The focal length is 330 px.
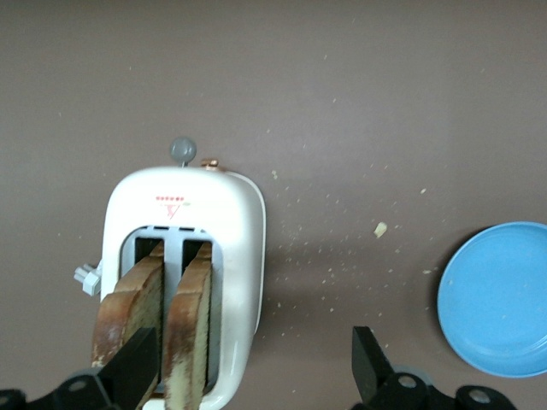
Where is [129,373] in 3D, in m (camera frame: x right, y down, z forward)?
(-0.055, 0.062, 0.122)

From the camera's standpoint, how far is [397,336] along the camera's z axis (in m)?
0.439

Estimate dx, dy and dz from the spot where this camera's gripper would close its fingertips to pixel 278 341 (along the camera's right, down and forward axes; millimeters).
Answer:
(13, 116, 279)

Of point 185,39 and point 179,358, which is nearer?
point 179,358

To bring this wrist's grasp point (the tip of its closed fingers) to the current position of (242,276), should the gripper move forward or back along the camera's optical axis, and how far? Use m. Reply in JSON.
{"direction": "forward", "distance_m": 0.117}

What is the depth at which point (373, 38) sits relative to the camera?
1.379 feet

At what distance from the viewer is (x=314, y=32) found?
42.1cm

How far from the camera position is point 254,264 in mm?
311

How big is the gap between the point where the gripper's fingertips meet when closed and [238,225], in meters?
0.126

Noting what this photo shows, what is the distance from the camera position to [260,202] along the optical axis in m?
0.411

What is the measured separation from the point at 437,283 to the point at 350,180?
0.178 metres

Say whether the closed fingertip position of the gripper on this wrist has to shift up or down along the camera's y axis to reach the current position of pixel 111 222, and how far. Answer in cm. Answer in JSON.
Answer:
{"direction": "up", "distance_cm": 5.0}

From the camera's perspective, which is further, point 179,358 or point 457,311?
point 457,311

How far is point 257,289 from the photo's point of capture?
1.215 ft

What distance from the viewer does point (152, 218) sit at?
275 mm

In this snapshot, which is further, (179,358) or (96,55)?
(96,55)

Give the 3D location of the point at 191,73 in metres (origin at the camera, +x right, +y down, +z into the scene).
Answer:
(-0.111, -0.175, 0.427)

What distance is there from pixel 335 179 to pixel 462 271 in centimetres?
20.3

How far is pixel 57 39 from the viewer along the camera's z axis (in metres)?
0.428

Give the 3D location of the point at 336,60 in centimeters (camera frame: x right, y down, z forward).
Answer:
(7.7, -19.0, 42.3)

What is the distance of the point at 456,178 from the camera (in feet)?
1.403

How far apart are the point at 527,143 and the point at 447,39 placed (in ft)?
0.557

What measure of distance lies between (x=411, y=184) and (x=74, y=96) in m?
0.456

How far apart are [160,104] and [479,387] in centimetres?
43.7

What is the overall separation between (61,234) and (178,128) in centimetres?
21.3
